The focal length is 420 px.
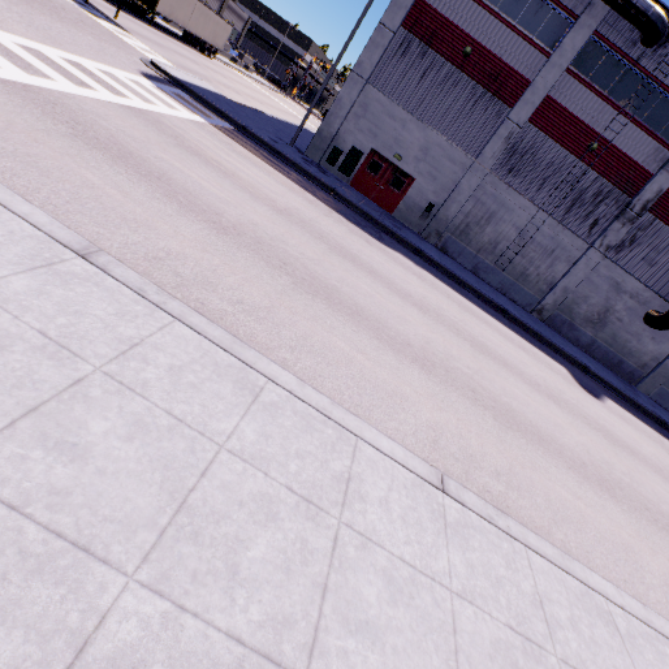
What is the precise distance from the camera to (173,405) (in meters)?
3.87

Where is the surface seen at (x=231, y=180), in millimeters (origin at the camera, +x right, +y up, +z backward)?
(-2864, 4326, -11539)

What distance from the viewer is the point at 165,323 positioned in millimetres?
4702

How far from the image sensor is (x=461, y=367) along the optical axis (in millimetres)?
10011

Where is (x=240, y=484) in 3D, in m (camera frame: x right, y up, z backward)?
(-0.77, -1.24, -3.61)

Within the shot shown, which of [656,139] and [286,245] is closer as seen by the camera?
[286,245]

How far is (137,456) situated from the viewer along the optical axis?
330 cm

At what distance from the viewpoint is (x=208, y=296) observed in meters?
6.17

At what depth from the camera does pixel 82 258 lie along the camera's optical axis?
4.78 meters

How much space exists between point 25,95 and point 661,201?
1043 inches

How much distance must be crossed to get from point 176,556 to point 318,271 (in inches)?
292

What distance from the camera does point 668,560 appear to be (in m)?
7.94

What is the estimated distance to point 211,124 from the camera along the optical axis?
53.0 feet

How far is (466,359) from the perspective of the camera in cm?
1074

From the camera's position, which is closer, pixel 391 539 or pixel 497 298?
pixel 391 539

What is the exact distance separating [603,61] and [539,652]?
24.9 metres

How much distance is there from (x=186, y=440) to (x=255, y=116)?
24628mm

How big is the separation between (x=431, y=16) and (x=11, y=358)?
938 inches

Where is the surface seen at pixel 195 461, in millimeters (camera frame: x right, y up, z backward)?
(-1122, -1023, -3547)

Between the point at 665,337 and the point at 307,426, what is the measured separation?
2695cm

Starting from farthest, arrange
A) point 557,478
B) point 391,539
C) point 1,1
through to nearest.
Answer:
point 1,1 → point 557,478 → point 391,539

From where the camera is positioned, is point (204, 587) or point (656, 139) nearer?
point (204, 587)

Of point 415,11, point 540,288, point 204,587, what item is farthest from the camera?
point 540,288
